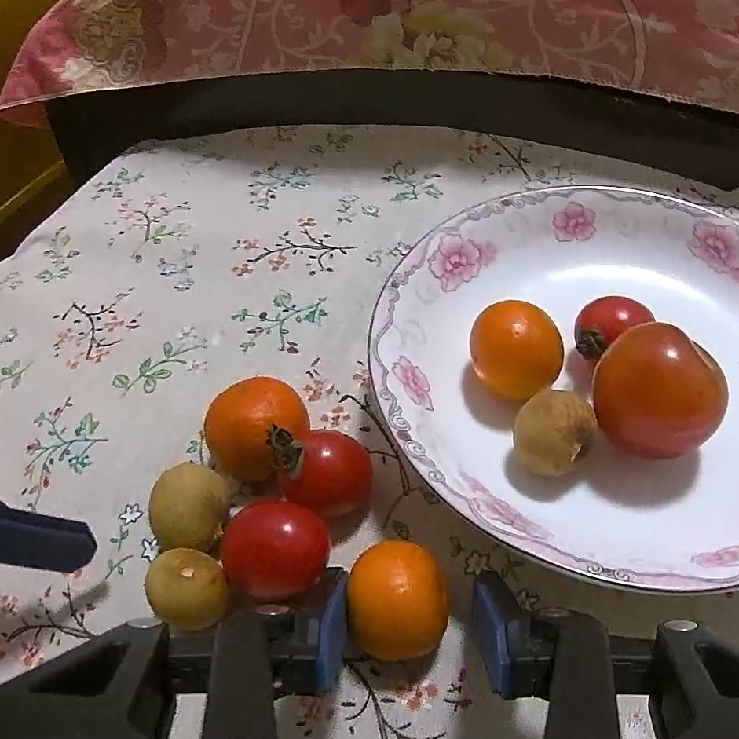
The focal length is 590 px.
Does the tan longan span more than 10 mm in width? Yes or no?
yes
To get to the large tomato @ (660, 390), must the small orange fruit @ (398, 598) move right or left in the picture?
right
Image-space vertical direction needed to move the small orange fruit @ (398, 598) onto the tan longan: up or down?
up
vertically in the picture, does the small orange fruit @ (398, 598) go down or up to reach the large tomato @ (660, 390)?
up
As the image shows it, is the small orange fruit @ (398, 598) left or right of the tan longan?
left
